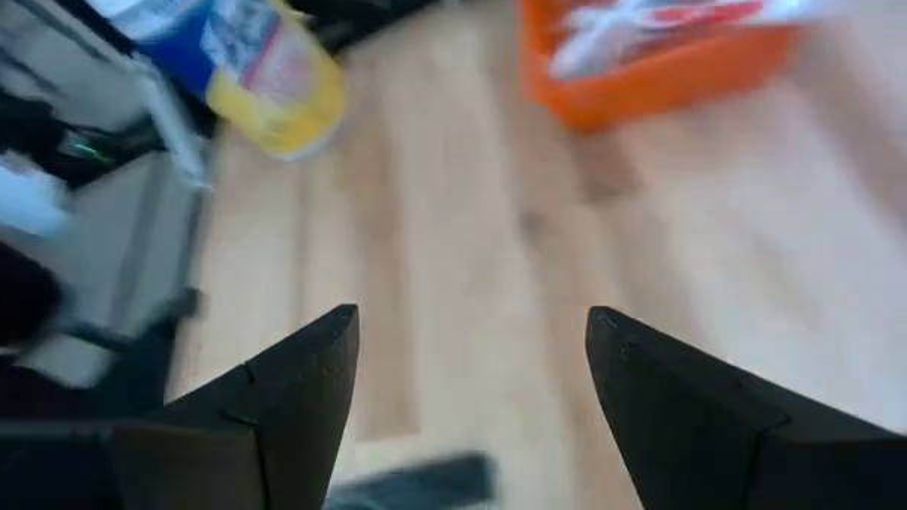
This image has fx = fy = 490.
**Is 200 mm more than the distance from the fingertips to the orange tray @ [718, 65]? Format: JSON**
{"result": false}

